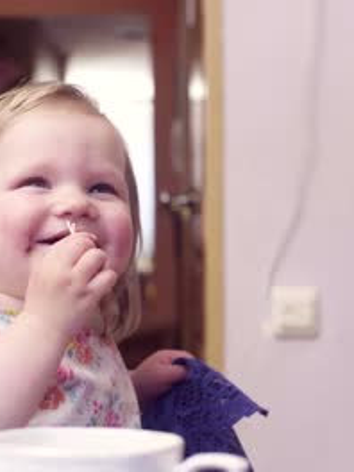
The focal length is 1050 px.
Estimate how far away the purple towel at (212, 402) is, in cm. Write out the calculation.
Edges: (157, 396), (245, 456)
Actual span: about 8.7 cm
Apparent span = sqrt((245 - 157)^2 + (456 - 396)^2) = 107 px
Depth = focal length * actual span / apparent span = 1050 * 8.7 / 107 = 85.4 cm
